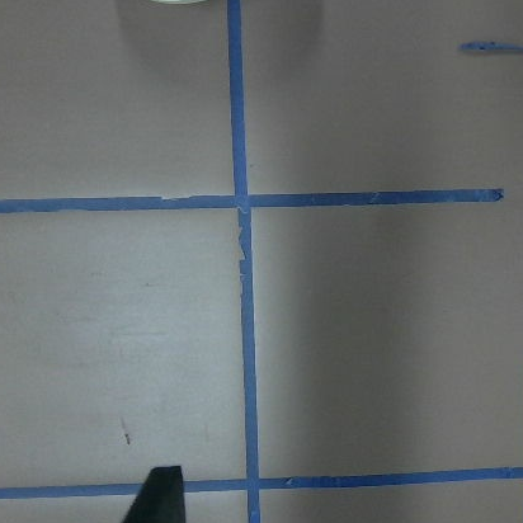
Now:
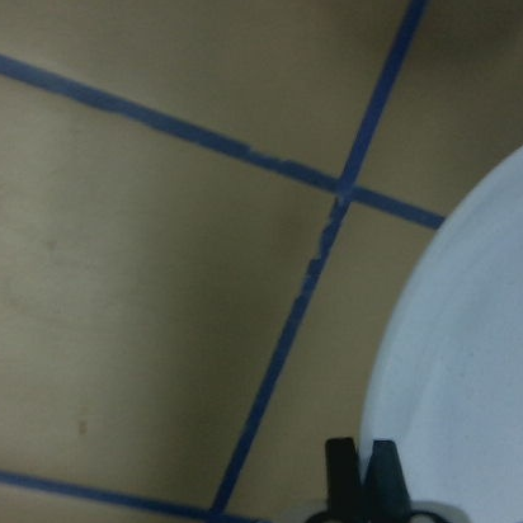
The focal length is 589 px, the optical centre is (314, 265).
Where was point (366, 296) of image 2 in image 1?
[293, 271]
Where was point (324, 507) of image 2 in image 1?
on the gripper
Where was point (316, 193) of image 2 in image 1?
[220, 209]
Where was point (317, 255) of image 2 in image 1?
[242, 254]
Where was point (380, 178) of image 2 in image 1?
[263, 179]
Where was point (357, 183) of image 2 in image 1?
[247, 190]
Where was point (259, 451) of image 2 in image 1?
[264, 422]
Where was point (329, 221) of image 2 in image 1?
[239, 225]
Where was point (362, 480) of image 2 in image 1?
on the gripper
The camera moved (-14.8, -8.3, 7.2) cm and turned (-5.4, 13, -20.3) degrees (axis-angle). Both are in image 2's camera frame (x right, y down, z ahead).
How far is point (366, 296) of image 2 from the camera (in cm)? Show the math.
In image 1: (293, 271)
Lens distortion: small
Without the rotation = (293, 271) rotated by (5.4, -13, 20.3) degrees = (167, 183)
Parallax in x = 167 - 366 = -199 px
Pixels from centre = 167 - 314 = -147 px
Depth = (focal length * move right - pixels from centre * move ahead) / parallax = (589 * (-14.8) - (-147) * 7.2) / (-199) = (-8717.2 - (-1058.4)) / (-199) = -7658.8 / (-199) = 38.5 cm
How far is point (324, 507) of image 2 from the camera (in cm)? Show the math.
In image 1: it moves with the camera, so can't triangulate
Depth by eye ≈ 12.4 cm
